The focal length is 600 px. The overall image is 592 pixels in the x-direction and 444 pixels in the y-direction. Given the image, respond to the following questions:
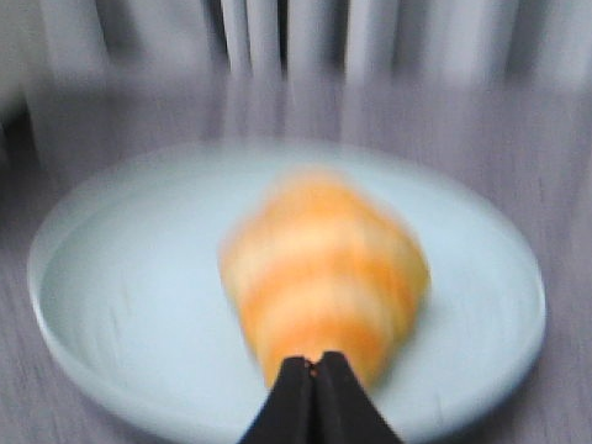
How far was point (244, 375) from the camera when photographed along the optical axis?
22.2 cm

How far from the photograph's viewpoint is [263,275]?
22.2cm

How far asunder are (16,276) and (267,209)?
0.118 m

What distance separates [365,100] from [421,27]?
129 millimetres

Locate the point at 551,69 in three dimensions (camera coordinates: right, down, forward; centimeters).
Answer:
(26.5, -15.8, 62.4)

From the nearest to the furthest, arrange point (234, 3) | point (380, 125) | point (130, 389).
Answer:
1. point (130, 389)
2. point (380, 125)
3. point (234, 3)

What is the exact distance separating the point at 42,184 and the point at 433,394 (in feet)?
0.828

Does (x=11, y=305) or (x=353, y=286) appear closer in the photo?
(x=353, y=286)

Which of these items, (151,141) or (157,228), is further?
(151,141)

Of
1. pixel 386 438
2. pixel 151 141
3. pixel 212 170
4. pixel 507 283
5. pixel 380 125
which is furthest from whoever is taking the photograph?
pixel 380 125

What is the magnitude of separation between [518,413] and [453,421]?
1.80 inches

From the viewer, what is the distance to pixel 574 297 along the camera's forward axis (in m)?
0.278

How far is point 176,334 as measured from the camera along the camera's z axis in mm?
239

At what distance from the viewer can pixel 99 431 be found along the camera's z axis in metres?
0.198

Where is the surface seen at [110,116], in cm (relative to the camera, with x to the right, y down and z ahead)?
(-13.7, -7.8, 45.7)

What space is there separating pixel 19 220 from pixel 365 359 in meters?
0.207

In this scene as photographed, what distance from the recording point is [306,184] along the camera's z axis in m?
0.255

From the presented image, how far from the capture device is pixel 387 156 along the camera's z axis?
41.9 cm

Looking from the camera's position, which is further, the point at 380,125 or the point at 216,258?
the point at 380,125

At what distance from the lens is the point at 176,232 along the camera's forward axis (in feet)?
0.996

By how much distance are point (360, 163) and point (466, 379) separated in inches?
5.85

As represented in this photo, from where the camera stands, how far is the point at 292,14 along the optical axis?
1.887ft

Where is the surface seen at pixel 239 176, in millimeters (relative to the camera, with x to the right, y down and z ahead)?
(-31, -25, 336)
